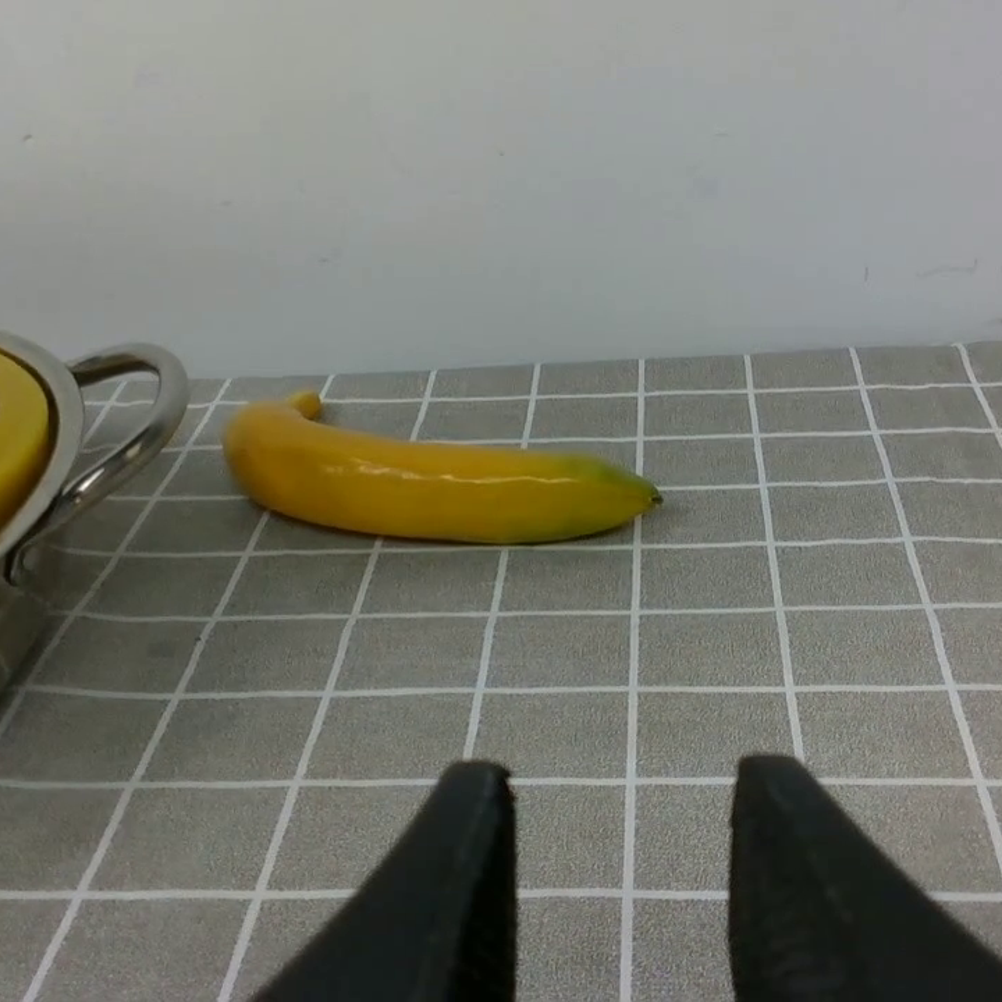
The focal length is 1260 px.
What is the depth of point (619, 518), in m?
0.465
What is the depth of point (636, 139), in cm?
53.3
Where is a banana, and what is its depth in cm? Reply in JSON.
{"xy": [355, 482], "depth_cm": 45.5}
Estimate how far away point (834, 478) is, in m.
0.491
